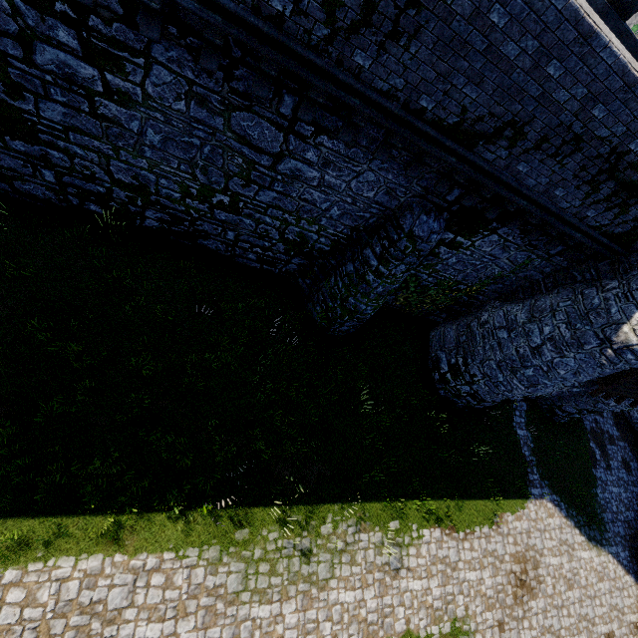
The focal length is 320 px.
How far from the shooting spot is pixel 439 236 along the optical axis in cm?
970

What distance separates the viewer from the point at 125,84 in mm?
6500

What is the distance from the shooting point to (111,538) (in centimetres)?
785

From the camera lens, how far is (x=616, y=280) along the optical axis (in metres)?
10.3

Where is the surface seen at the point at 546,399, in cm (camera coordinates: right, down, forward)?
(1308, 461, 1831)

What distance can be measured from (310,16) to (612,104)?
583 cm

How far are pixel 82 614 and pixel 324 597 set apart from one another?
6249 mm

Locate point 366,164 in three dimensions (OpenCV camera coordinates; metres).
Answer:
(1.20, -3.90, 8.07)

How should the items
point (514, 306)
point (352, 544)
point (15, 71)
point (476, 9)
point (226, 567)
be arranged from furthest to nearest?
point (514, 306) > point (352, 544) > point (226, 567) > point (15, 71) > point (476, 9)

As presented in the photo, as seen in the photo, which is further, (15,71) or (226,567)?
(226,567)

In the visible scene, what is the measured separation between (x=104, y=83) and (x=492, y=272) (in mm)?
12948

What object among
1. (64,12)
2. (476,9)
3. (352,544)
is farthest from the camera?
(352,544)

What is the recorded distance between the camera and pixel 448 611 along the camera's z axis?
36.8 feet

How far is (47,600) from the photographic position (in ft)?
23.0

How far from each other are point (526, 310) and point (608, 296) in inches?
97.4

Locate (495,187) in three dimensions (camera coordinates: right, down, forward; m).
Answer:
(4.47, -3.31, 8.05)

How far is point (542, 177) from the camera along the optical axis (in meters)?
7.64

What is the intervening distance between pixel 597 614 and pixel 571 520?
366 centimetres

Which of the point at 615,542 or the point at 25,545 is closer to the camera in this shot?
the point at 25,545

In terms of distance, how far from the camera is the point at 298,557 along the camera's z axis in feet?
31.6

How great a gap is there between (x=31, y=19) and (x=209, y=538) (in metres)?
11.9

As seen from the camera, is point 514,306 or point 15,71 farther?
point 514,306

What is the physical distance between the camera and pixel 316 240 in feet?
36.0
